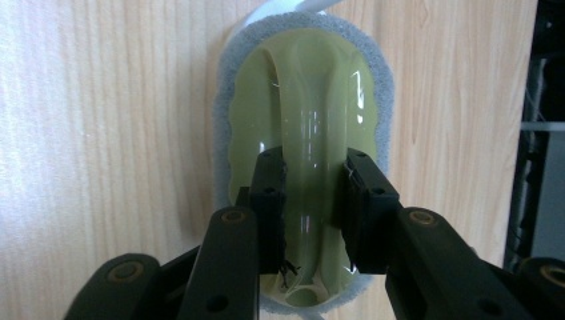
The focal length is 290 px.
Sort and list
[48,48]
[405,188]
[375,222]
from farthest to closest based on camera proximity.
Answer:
[405,188], [48,48], [375,222]

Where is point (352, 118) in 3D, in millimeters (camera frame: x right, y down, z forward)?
(26, -15, 105)

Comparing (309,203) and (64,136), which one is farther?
(64,136)

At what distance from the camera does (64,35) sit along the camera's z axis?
4.74 inches

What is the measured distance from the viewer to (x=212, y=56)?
0.498 feet

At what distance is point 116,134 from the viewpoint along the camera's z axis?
13.5 cm

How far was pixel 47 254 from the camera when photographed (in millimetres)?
127

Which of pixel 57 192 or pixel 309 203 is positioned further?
pixel 57 192

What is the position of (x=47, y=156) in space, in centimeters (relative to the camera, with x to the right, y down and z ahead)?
(-10.0, -0.1, 12.3)

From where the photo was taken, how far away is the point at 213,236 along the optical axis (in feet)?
0.212

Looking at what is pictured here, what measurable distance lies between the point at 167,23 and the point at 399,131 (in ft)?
0.597

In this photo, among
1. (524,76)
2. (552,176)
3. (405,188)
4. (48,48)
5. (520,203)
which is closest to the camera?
(48,48)

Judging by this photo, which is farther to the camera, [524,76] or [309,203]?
[524,76]

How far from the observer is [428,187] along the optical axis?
26.2 cm

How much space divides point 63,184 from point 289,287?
109 mm

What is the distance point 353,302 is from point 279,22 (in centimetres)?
21.6

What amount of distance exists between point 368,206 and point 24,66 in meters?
0.141

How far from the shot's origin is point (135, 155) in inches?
5.50

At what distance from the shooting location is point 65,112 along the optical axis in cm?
12.4

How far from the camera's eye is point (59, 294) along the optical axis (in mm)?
131

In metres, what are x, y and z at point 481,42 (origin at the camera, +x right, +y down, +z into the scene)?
(0.190, -0.112, 0.274)

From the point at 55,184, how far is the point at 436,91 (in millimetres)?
273
